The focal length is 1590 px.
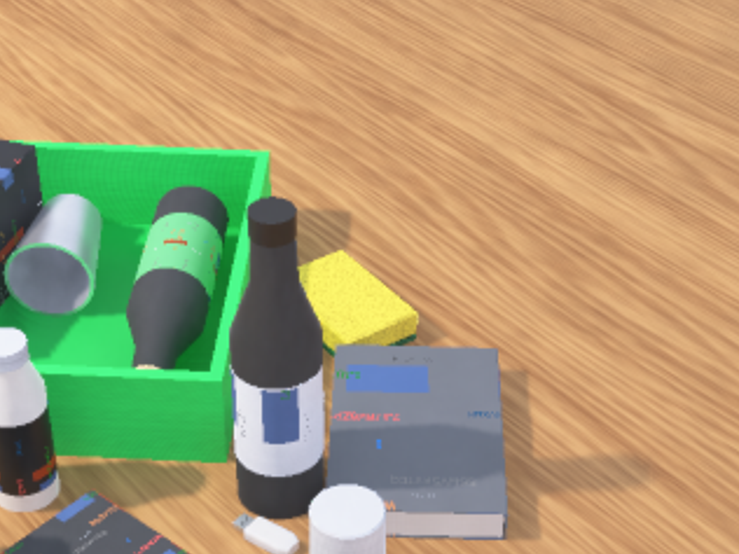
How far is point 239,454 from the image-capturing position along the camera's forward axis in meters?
1.061

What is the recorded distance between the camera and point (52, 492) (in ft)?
3.561

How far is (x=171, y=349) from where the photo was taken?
1159 mm

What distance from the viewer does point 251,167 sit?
132.0cm

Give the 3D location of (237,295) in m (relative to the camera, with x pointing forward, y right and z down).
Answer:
(1.158, -0.096, 0.014)

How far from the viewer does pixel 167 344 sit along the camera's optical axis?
115.8 cm

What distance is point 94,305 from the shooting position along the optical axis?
4.155ft

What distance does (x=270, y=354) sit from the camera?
0.995 m

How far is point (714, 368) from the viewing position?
3.985 feet

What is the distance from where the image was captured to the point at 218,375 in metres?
1.083
